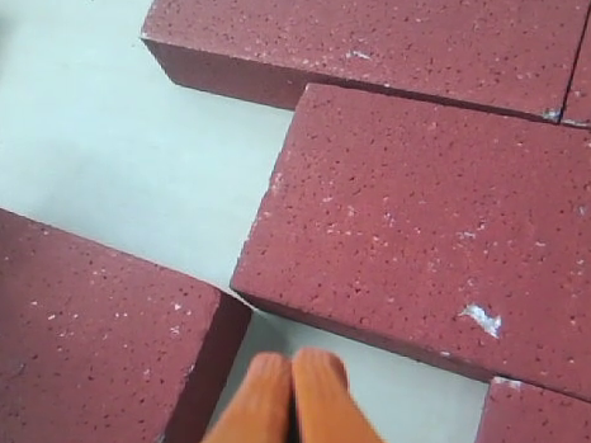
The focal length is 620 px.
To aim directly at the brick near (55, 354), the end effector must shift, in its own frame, down.
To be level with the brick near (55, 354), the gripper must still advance 16.7 cm.
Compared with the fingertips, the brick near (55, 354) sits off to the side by 11.6 cm to the left.
